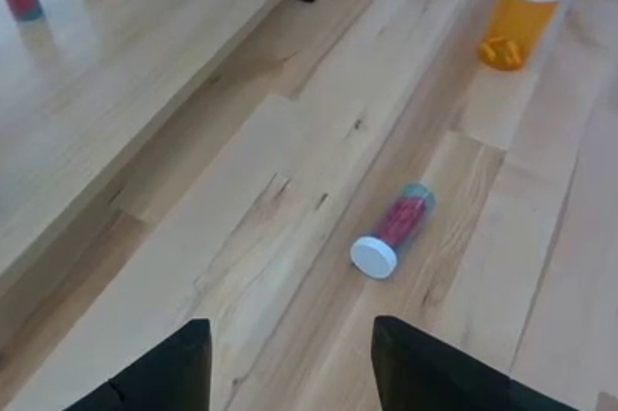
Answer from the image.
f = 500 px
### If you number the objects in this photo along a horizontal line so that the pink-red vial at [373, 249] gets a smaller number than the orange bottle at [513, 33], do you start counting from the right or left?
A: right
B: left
B

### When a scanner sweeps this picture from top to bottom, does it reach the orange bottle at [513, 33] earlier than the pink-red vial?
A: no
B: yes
B

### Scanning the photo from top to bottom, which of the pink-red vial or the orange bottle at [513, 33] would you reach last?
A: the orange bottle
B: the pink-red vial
B

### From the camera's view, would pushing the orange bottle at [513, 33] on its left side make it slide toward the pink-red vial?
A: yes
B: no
B

